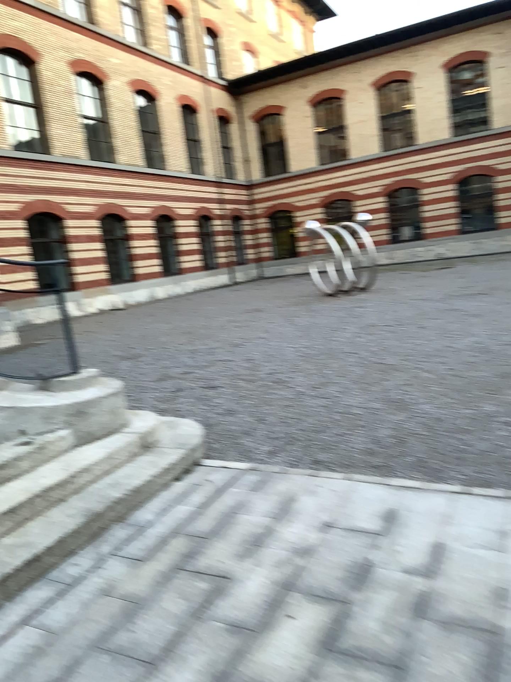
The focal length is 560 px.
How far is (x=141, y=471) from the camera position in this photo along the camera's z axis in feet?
12.4

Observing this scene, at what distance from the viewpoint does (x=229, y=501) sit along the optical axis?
3520mm

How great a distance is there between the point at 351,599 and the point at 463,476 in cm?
147

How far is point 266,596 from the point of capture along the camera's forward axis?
8.31ft

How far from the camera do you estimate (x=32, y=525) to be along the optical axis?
10.3ft

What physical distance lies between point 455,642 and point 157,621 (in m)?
1.22

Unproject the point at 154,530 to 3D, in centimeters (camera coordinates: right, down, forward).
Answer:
(-57, 113, 324)

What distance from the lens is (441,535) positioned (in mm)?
2887

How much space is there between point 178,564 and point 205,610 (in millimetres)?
426

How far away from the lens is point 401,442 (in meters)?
4.27

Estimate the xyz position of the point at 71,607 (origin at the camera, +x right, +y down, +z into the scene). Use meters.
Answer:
(-0.84, 1.26, 2.60)

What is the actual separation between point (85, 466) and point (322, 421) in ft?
6.85

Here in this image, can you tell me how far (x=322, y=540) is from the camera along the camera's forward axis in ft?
9.70

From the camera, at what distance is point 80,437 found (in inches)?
156

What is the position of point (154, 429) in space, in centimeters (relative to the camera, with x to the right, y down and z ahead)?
(-76, 73, 431)

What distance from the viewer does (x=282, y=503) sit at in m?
3.42
